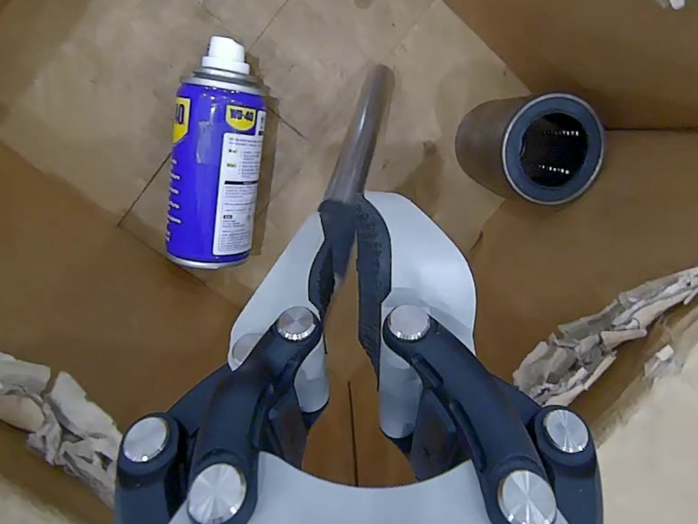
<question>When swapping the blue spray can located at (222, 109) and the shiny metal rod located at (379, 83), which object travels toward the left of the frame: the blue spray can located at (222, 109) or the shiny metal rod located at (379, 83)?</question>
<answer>the shiny metal rod</answer>
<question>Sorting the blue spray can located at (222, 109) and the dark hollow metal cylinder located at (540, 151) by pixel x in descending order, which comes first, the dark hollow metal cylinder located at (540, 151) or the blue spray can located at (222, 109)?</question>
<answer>the dark hollow metal cylinder</answer>
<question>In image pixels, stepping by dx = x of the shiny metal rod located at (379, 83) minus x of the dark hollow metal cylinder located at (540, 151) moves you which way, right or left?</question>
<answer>left</answer>
